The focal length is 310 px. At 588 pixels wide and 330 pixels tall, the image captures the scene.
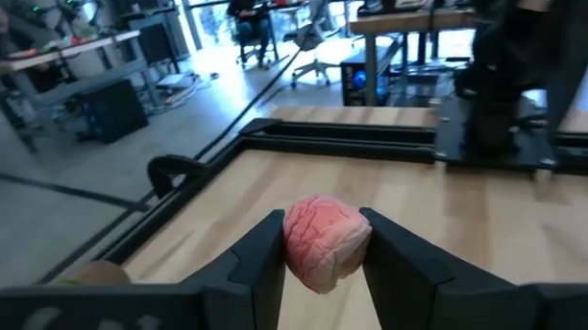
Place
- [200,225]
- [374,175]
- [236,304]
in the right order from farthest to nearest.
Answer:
[374,175], [200,225], [236,304]

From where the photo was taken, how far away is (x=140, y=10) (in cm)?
382.8

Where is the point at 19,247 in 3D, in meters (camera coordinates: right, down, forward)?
(-1.593, 0.477, 1.774)

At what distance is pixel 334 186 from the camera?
403 millimetres

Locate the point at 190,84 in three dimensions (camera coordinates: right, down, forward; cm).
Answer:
(-136.3, -105.8, 410.9)

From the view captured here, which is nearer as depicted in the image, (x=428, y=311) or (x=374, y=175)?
(x=428, y=311)

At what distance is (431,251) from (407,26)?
1.489 metres

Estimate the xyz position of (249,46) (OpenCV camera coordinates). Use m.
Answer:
(-0.575, -1.528, 4.022)

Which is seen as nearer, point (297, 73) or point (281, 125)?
point (281, 125)

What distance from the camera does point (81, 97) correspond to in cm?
280.1

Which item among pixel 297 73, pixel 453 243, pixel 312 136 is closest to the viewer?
pixel 453 243

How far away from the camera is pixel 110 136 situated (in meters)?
2.980

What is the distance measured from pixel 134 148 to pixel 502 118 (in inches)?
117.12

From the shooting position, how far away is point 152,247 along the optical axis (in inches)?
14.08

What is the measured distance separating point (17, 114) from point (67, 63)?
642 mm

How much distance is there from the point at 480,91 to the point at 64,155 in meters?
3.455

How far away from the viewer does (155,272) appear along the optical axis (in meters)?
0.323

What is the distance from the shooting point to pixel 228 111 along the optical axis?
3.206 m

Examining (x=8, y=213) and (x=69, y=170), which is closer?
(x=8, y=213)

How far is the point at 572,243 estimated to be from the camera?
0.273 meters

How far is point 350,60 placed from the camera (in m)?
2.253

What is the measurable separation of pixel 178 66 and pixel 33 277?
340.9cm

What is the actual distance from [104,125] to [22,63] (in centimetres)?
74.6
